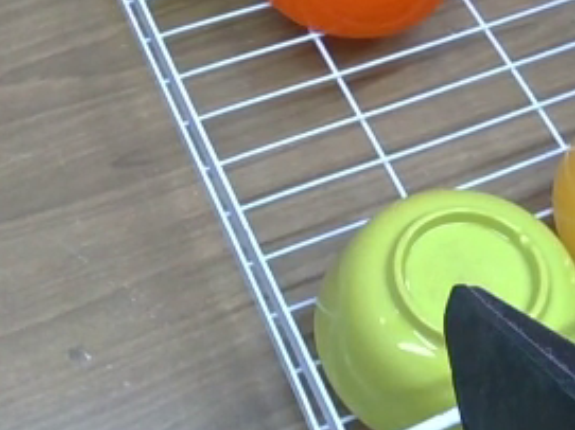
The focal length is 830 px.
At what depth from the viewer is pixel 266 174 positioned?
44.0cm

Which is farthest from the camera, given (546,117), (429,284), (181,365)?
(546,117)

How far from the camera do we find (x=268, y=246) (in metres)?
0.423

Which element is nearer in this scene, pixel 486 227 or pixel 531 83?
pixel 486 227

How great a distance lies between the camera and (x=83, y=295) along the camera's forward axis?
405mm

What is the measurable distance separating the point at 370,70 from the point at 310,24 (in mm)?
60

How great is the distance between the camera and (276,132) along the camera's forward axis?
452mm

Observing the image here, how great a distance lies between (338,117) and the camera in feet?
1.504

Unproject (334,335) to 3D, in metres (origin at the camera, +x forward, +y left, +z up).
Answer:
(0.332, -0.018, -0.048)

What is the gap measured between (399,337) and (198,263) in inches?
5.50

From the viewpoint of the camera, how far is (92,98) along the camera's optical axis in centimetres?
45.3

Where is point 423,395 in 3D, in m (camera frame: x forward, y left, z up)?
(0.306, -0.049, -0.066)

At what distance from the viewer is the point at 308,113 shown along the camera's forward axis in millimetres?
458

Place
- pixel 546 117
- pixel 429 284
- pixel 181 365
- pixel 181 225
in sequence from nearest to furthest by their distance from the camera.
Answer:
pixel 429 284
pixel 181 365
pixel 181 225
pixel 546 117

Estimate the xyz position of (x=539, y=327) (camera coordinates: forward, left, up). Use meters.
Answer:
(0.124, -0.037, -0.016)

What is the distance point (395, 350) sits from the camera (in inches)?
12.14

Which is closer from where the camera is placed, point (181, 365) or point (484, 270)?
point (484, 270)

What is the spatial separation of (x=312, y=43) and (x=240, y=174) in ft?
0.312

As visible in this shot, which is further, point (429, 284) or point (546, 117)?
point (546, 117)

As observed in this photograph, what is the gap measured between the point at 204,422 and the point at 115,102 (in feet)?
0.594

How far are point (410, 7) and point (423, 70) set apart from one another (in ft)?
0.207

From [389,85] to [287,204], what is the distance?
3.75 inches

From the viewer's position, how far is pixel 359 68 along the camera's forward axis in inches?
18.50
